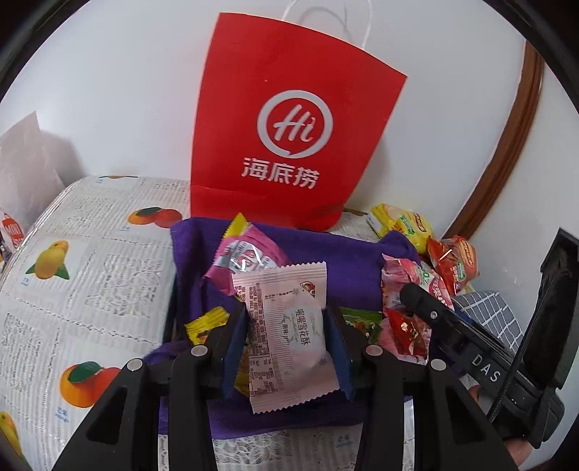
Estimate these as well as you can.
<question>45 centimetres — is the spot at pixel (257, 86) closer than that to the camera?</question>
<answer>Yes</answer>
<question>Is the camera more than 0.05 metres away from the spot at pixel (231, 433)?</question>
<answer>Yes</answer>
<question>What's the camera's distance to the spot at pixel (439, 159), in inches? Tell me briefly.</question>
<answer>Along the camera's viewing axis, the spot at pixel (439, 159) is 15.3 inches out.</answer>
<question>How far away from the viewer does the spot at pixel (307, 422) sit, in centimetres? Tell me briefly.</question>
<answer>Along the camera's viewing axis, the spot at pixel (307, 422) is 12.0 centimetres out.</answer>
